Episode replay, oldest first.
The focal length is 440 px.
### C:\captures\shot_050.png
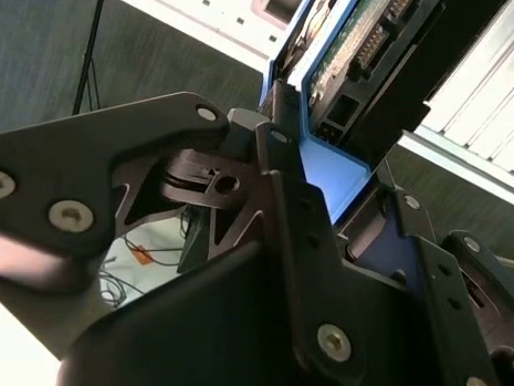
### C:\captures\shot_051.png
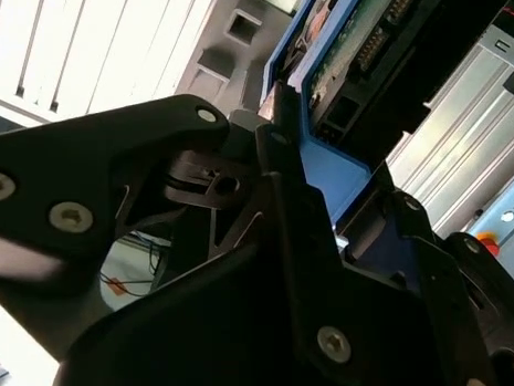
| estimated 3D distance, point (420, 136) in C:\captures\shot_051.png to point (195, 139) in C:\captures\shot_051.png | 47.6 centimeters |
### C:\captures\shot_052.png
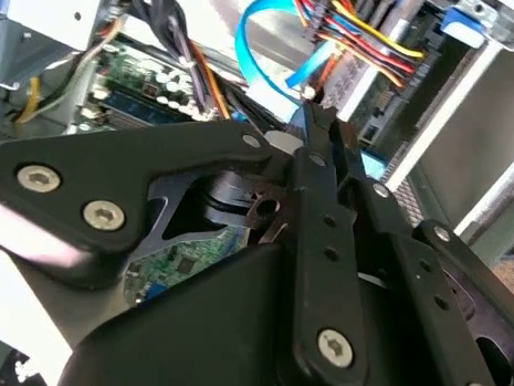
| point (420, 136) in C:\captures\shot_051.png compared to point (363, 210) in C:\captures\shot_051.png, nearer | point (363, 210) in C:\captures\shot_051.png |
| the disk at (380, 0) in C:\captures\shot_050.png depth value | 11.5 centimeters |
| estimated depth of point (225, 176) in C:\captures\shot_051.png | 11.0 centimeters |
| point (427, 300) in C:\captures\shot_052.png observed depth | 8.2 centimeters |
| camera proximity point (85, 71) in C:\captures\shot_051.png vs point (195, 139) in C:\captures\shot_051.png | point (195, 139) in C:\captures\shot_051.png |
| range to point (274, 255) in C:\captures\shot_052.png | 8.8 centimeters |
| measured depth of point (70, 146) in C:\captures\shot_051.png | 8.3 centimeters |
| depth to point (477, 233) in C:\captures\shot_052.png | 21.0 centimeters |
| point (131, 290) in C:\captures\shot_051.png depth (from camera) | 167.4 centimeters |
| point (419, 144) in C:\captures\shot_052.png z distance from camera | 20.3 centimeters |
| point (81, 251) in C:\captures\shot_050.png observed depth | 6.7 centimeters |
